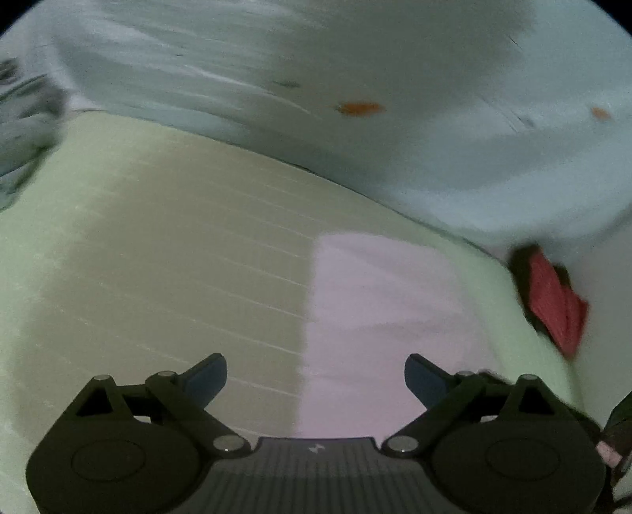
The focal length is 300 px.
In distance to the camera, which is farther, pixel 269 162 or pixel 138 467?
pixel 269 162

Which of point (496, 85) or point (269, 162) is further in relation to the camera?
point (269, 162)

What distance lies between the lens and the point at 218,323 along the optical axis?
0.934 ft

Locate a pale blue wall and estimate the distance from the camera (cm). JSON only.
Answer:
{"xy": [355, 59], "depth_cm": 34.7}

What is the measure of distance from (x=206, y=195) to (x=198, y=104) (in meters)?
0.214

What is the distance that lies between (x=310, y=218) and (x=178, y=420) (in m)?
0.406

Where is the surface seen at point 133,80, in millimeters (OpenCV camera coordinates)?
(-358, -393, 396)

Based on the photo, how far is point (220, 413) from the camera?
0.764ft

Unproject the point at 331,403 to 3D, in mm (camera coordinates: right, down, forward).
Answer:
(15, 123, 280)

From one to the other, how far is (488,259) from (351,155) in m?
0.455

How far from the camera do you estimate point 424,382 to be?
11.3cm

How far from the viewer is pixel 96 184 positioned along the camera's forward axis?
320mm

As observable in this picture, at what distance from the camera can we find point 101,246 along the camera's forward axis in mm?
272

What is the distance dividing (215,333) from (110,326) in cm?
10.8

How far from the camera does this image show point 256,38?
33.0 centimetres

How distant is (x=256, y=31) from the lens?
32.1 cm

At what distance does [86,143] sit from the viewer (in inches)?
14.06

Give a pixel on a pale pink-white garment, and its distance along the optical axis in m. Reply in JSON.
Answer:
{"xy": [379, 316], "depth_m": 0.374}
